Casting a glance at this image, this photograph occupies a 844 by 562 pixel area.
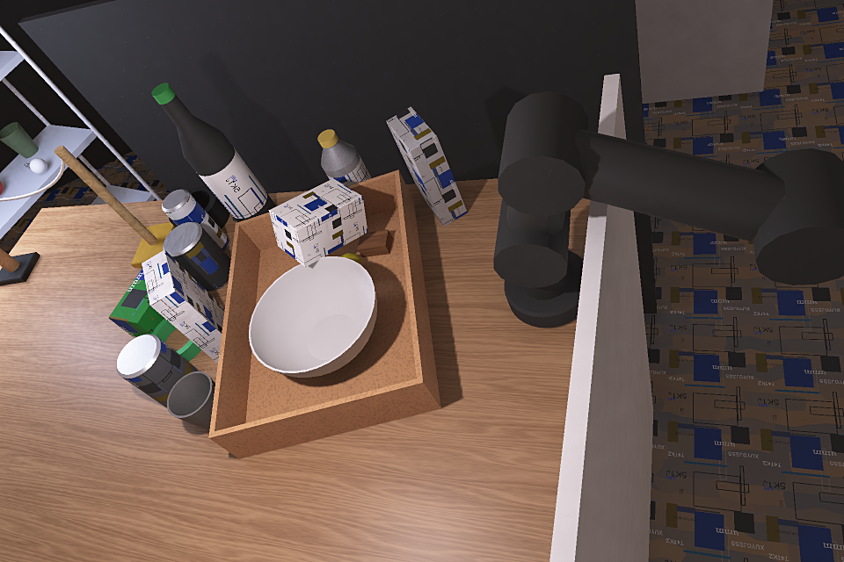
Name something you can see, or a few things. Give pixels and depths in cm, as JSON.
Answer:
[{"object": "box", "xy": [319, 221], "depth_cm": 92.8}]

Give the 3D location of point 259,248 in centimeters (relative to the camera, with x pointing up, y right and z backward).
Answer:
(5.7, -29.0, -113.1)

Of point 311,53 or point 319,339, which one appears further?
point 311,53

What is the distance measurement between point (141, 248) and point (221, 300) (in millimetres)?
269

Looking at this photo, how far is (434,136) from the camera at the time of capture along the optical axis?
35.55 inches

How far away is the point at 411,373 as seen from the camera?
34.56 inches

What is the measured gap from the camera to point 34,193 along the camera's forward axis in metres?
1.14

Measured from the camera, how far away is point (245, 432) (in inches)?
32.76

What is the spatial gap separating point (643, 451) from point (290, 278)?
0.80 metres

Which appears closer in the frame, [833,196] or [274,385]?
[833,196]

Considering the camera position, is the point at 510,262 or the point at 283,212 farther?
the point at 283,212

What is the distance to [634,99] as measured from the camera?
1236mm

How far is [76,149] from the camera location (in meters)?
1.79

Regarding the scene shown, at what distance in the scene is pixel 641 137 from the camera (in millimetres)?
1308

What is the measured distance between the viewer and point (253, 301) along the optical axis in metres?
1.05

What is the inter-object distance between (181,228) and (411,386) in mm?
533

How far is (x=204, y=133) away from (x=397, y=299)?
0.42m

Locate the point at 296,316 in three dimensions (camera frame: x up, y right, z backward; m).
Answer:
(-0.056, -0.195, -0.985)
